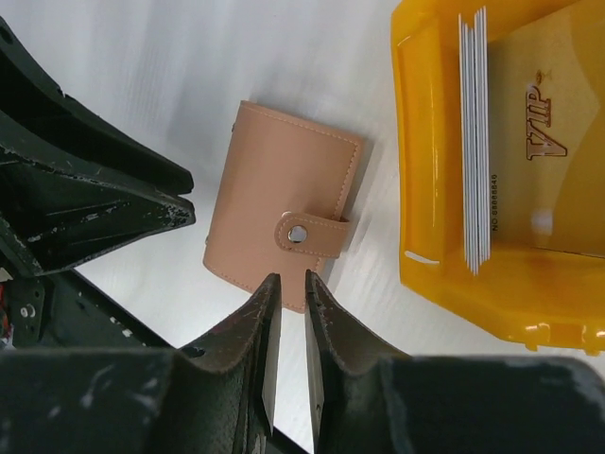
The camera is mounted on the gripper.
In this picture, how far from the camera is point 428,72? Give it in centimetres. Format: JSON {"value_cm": 14.1}
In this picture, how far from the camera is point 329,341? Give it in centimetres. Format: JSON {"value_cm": 8.2}
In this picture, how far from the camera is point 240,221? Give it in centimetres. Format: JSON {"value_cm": 22.2}
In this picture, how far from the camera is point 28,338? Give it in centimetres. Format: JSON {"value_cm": 36.4}
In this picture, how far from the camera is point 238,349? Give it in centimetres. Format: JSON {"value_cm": 7.6}
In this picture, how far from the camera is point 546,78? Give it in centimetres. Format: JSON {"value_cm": 13.7}
